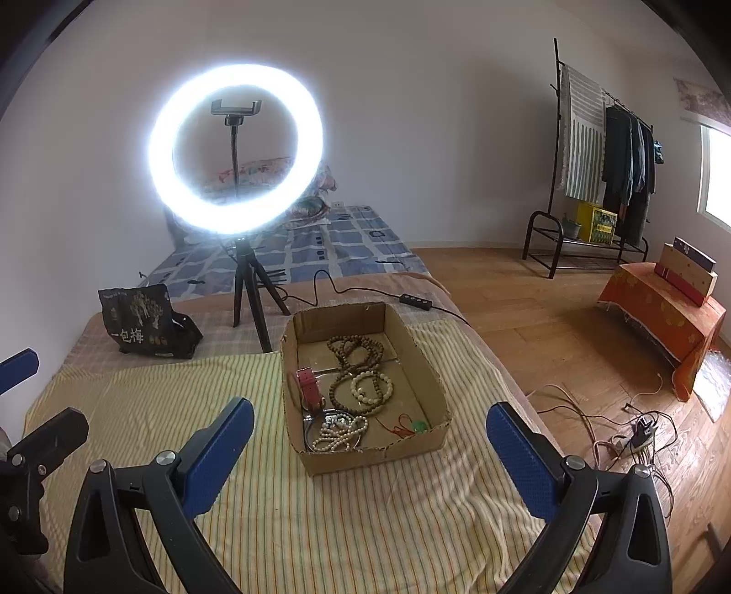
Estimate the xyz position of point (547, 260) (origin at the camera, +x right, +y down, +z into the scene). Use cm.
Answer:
(129.7, -41.3, 171.2)

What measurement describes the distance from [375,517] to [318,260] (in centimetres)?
75.4

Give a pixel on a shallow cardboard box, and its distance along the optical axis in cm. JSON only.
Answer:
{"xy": [423, 361], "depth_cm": 35.4}

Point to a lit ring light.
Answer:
(235,149)

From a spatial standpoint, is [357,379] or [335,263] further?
[335,263]

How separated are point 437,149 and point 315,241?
1.132 m

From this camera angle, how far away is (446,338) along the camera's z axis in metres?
0.475

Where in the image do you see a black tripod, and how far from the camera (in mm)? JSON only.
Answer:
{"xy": [249, 293], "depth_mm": 443}

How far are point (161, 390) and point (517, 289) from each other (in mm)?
1555

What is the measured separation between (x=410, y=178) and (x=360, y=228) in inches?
28.89

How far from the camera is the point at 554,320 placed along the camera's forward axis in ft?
3.663

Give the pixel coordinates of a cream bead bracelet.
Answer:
(373, 386)

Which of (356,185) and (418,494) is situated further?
(356,185)

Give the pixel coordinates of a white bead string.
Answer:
[341,432]

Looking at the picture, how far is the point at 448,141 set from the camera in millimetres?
1499

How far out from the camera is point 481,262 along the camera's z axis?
1.666m

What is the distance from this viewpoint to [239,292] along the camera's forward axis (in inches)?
19.15

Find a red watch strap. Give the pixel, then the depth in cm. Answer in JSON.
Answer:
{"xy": [309, 384], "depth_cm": 32.6}

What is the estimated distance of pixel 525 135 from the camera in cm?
147.5

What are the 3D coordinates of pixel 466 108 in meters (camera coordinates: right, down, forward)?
(0.636, -1.355, 1.368)

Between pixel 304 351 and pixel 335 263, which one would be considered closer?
pixel 304 351

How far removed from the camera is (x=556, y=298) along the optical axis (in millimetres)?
1300

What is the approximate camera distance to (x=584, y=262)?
1.774m
